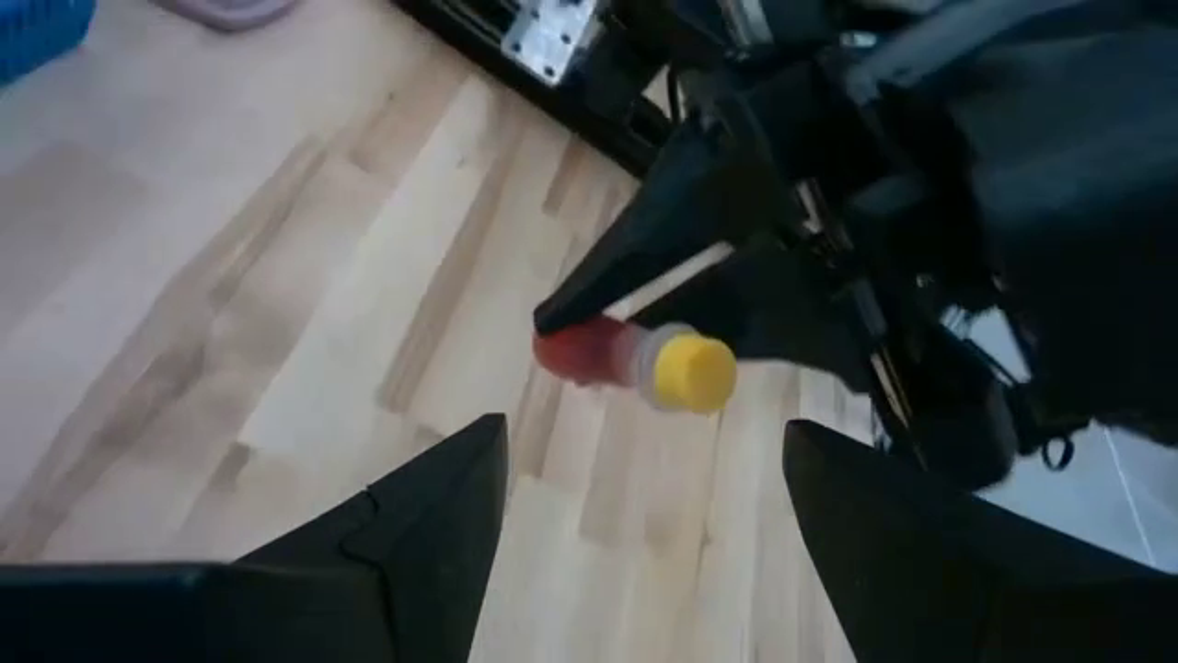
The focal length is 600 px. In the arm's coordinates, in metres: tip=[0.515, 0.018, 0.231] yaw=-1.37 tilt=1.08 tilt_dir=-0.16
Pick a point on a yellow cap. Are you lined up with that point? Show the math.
Yellow cap: at (696, 374)
Where the gripper would land, going straight down: (347, 620)
Gap right in the picture ≈ 0.010 m
Gap up in the picture ≈ 0.015 m
Picture right, in the arm's axes = (cos(yaw), sin(yaw)) = (cos(-1.37), sin(-1.37)) = (0.199, -0.980)
Picture up, in the arm's axes = (-sin(yaw), cos(yaw)) = (0.980, 0.199)
Move = gap right * picture right + gap up * picture up = 0.010 * (0.199, -0.980) + 0.015 * (0.980, 0.199) = (0.017, -0.007) m
Target = tip + move = (0.515, 0.018) + (0.017, -0.007) = (0.532, 0.011) m
Distance to move = sqrt(0.017^2 + (-0.007)^2) = 0.018 m
Lined up (within 0.02 m)? 0.018 < 0.02, so yes
